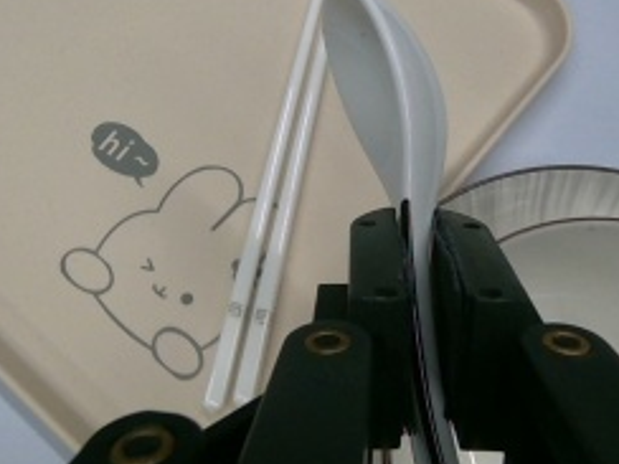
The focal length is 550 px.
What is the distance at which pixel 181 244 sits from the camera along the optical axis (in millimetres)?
215

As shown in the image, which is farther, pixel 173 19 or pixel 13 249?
pixel 173 19

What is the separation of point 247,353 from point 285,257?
0.038 meters

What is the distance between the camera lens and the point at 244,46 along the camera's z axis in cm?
24.7

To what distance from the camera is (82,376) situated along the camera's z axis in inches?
7.87

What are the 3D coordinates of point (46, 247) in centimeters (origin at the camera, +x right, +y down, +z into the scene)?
(-9.8, 0.6, 21.7)

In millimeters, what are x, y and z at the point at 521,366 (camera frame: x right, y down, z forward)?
(27, 17, 69)

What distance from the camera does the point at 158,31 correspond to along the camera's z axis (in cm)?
25.1

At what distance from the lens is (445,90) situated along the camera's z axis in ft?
0.773

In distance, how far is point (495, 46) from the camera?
243 millimetres

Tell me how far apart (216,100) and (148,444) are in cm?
19.4

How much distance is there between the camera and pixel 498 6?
0.251 meters

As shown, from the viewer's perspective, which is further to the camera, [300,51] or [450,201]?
[300,51]

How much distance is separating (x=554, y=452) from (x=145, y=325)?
0.170 metres

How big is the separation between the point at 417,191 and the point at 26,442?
0.167 metres

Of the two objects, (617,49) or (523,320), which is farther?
(617,49)

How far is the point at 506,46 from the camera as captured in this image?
0.796 ft

